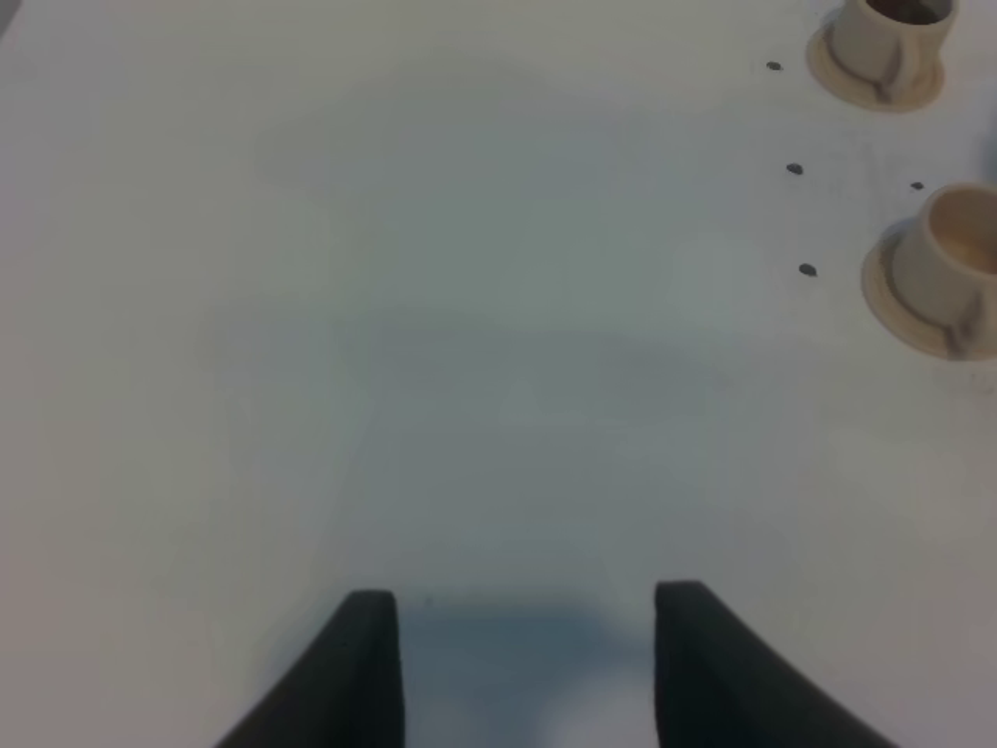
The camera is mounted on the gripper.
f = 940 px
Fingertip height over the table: 7.4 in
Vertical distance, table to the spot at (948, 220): 1.1 in
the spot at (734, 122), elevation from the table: 0.0 in
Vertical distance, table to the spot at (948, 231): 0.9 in
